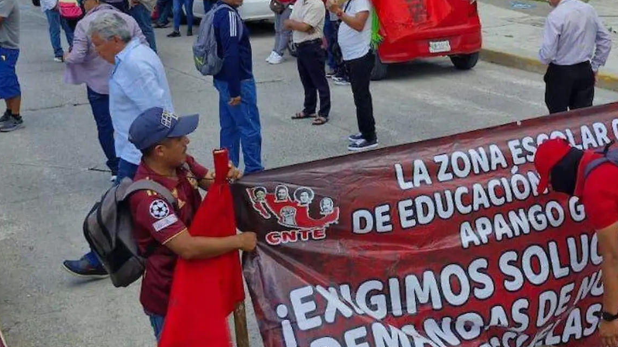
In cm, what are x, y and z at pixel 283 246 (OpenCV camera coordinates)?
(-12, 33, 398)

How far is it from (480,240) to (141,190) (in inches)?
66.9

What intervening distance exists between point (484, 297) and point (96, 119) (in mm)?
4724

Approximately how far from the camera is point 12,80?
10.1 m

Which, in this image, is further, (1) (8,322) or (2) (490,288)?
(1) (8,322)

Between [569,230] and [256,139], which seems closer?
[569,230]

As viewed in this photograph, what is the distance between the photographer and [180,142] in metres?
3.84

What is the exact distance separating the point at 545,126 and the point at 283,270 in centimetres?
168

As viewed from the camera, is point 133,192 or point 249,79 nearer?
point 133,192

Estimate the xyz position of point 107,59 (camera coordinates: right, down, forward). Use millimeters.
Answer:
(-1389, -791, 6049)

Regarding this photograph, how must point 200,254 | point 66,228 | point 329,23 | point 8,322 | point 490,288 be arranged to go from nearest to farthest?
point 200,254
point 490,288
point 8,322
point 66,228
point 329,23

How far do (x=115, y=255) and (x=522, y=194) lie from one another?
205 centimetres

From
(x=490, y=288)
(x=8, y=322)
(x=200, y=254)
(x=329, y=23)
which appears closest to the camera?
(x=200, y=254)

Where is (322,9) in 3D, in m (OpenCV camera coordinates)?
(0.15, -1.83, 9.93)

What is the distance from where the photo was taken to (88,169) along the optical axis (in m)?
8.75

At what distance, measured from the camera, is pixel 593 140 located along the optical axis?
189 inches

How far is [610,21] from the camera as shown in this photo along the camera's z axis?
1535 cm

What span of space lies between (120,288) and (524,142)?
300 centimetres

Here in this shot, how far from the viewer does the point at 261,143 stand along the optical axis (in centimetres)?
821

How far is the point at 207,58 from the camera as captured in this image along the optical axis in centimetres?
764

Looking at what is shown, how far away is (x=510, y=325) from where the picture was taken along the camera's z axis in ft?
14.5

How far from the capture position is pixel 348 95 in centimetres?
1164

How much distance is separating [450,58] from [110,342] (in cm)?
905
